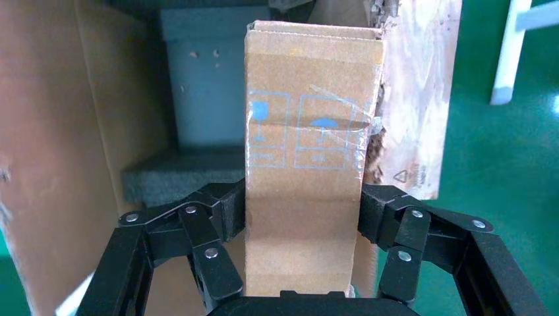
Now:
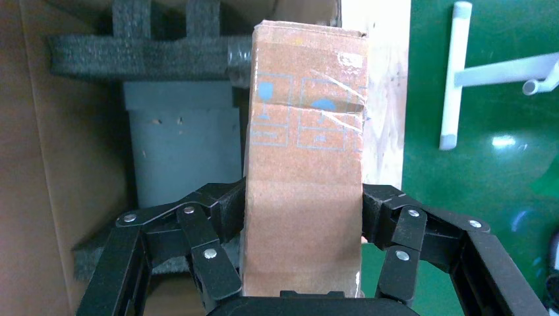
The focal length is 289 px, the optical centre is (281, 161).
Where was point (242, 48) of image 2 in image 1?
out of view
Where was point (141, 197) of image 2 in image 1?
[180, 135]
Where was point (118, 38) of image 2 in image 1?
out of view
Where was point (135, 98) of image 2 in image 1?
[172, 27]
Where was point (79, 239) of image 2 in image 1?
[126, 165]
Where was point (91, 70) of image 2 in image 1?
out of view
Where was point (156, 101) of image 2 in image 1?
[192, 31]
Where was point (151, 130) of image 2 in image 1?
[189, 63]
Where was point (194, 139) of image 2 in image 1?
[231, 73]
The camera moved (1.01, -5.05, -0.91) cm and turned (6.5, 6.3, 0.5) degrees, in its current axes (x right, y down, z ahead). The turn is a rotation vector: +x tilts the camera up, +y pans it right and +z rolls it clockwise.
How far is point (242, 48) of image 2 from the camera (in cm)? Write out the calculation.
In image 1: out of view, so can't triangulate
Depth ~ 33.3 cm
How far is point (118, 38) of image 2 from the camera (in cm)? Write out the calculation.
In image 1: out of view, so can't triangulate
Depth ~ 31.7 cm
